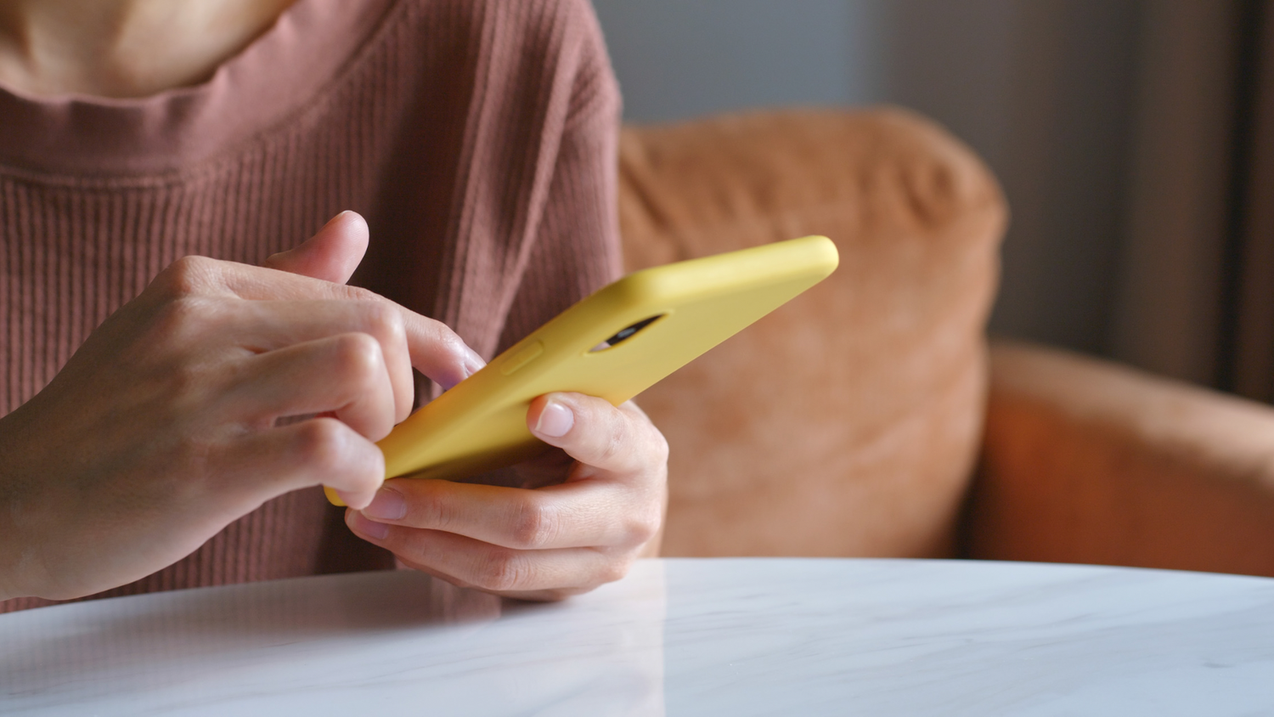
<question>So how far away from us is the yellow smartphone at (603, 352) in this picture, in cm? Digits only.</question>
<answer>33.2</answer>
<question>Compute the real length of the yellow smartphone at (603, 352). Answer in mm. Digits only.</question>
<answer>140</answer>
